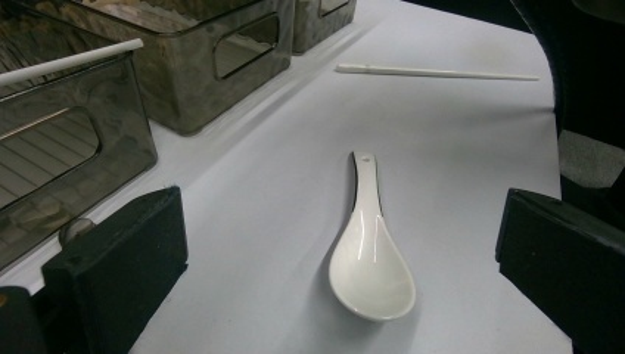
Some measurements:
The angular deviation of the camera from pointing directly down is 44 deg.
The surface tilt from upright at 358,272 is 75 deg.
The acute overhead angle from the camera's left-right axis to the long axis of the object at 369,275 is 83 deg.
